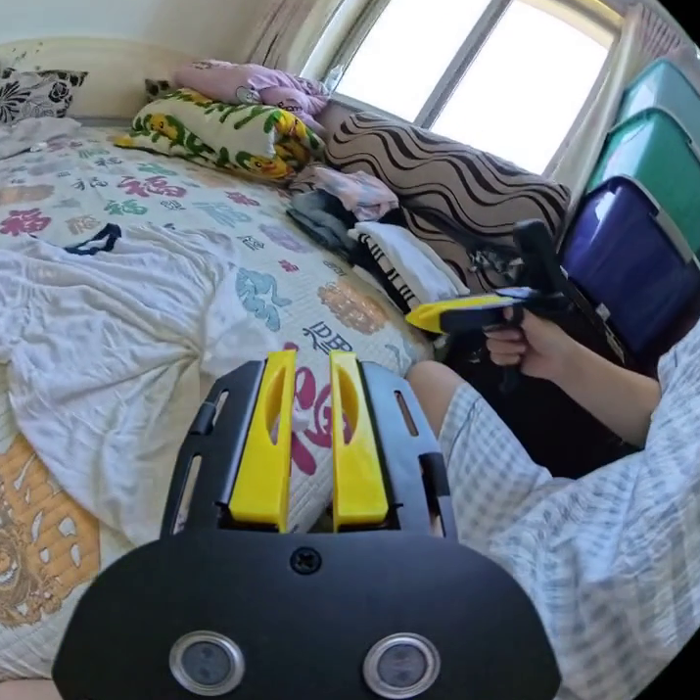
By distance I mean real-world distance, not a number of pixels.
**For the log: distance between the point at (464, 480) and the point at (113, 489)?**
0.391 m or so.

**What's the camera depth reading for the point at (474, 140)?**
It's roughly 1.131 m from the lens.

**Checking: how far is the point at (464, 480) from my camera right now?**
Looks like 0.317 m.

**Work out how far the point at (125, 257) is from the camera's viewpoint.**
Looks like 0.354 m.

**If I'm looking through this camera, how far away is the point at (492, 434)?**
Depth: 0.379 m.

